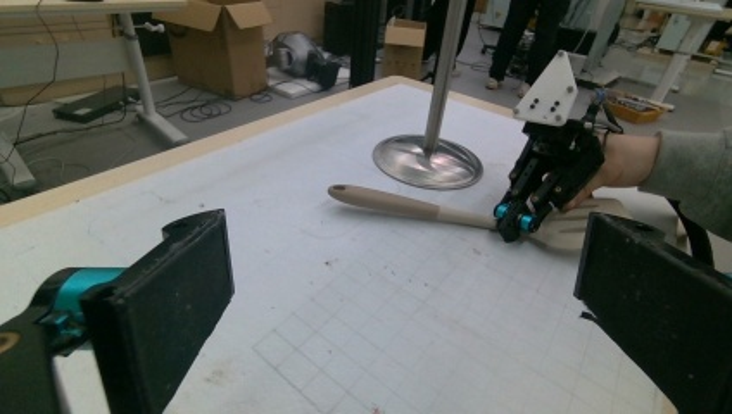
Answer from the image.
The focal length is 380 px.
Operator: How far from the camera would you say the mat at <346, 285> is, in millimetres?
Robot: 316
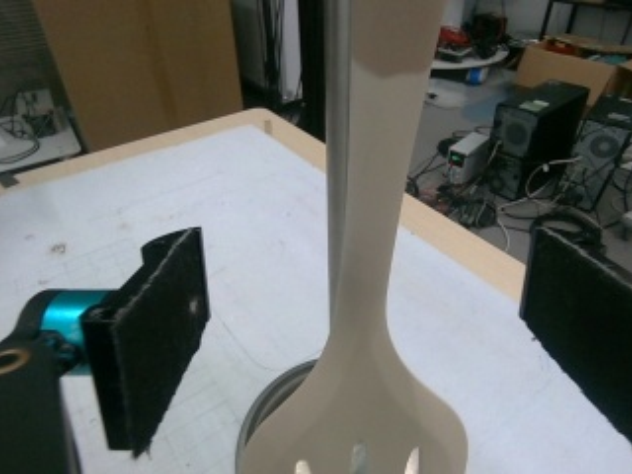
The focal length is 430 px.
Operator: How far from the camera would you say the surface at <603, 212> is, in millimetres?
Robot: 1587
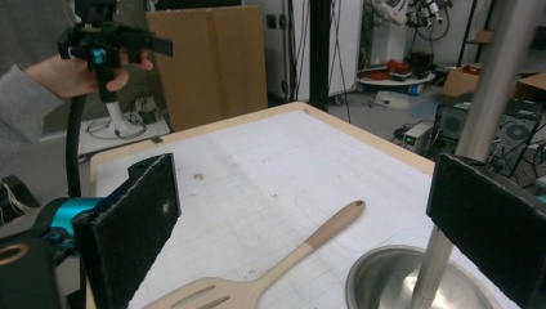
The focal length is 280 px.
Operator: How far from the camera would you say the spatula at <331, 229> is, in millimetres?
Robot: 357
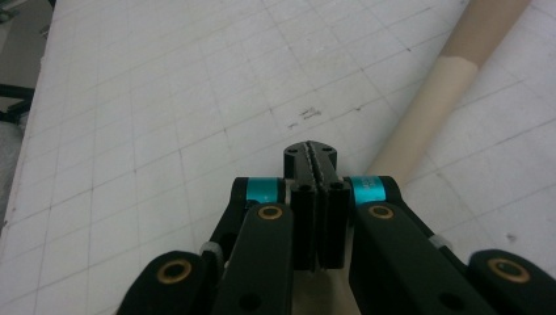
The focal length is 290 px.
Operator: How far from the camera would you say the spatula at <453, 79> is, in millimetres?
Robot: 108
